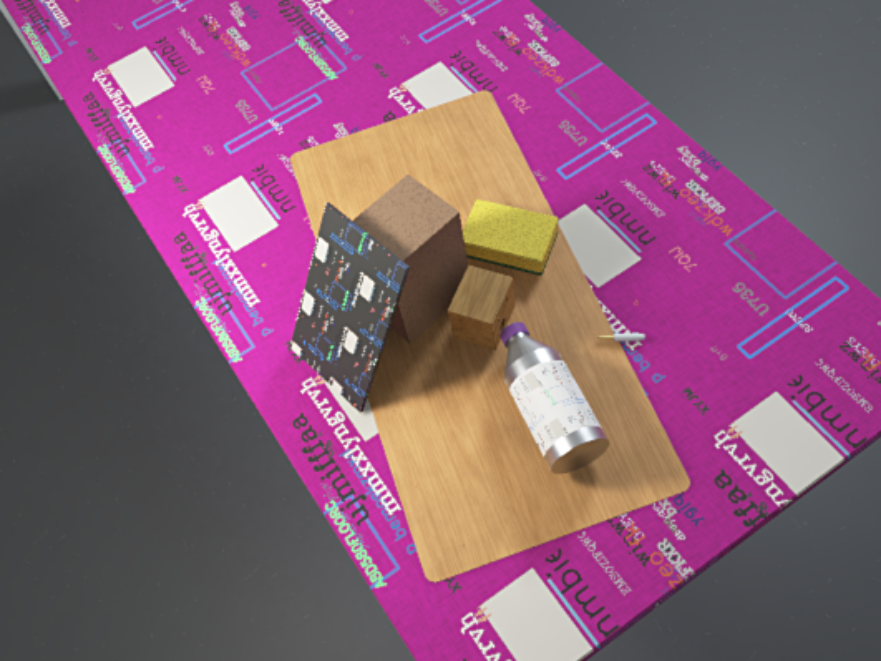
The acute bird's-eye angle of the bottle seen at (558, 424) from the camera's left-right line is 67°.
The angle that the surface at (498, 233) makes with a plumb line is 90°.
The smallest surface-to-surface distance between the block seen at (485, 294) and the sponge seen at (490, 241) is 0.04 m.
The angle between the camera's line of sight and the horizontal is 59°.
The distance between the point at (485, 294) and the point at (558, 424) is 0.17 m.
